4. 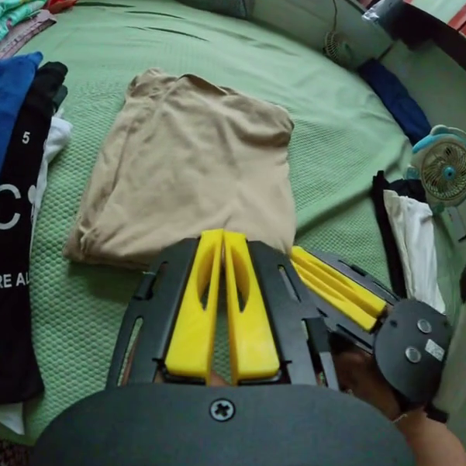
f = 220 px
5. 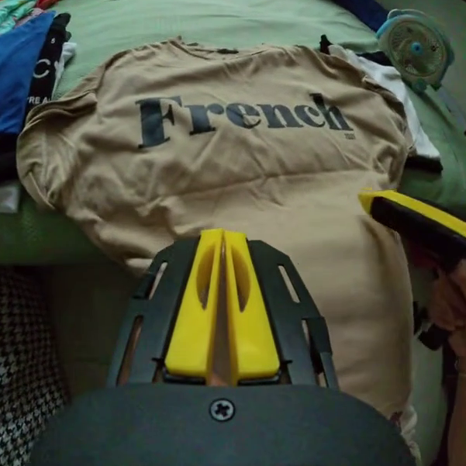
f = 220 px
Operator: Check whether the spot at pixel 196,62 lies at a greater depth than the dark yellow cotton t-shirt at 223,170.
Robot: yes
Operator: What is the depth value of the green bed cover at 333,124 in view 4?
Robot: Somewhere near 526 millimeters.
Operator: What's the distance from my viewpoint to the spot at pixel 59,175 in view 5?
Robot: 235 millimeters or so.
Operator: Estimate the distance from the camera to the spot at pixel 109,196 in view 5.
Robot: About 262 millimeters.
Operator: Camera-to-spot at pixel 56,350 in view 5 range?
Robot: 516 millimeters or so.
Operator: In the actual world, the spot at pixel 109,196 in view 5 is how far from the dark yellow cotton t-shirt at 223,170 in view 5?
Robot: Approximately 161 millimeters.
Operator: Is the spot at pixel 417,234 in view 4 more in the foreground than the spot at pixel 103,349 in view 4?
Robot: no
